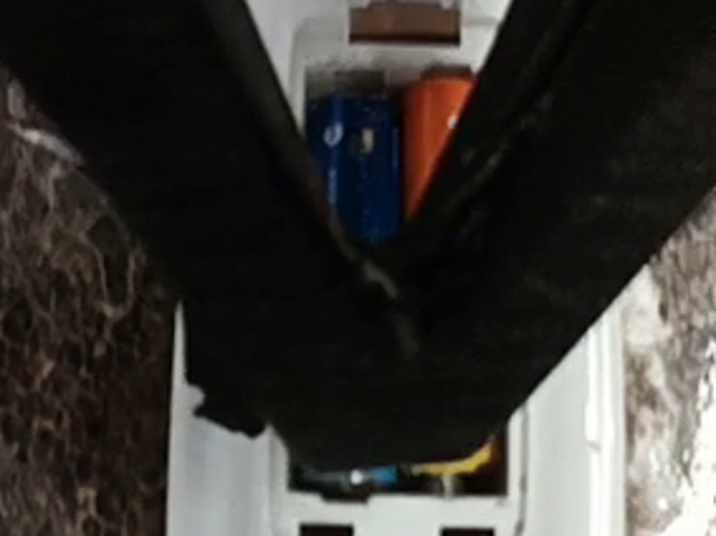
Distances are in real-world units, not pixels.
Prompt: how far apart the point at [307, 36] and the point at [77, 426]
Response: distance from the point at [307, 36] to the point at [77, 426] is roughly 55 millimeters

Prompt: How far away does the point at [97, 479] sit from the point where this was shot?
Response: The z-distance from the camera to the point at [97, 479] is 102 millimeters.

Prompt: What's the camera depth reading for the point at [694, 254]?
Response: The point at [694, 254] appears at a camera distance of 108 millimeters.

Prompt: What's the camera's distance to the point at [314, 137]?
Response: In this image, the depth of the point at [314, 137] is roughly 94 millimeters.

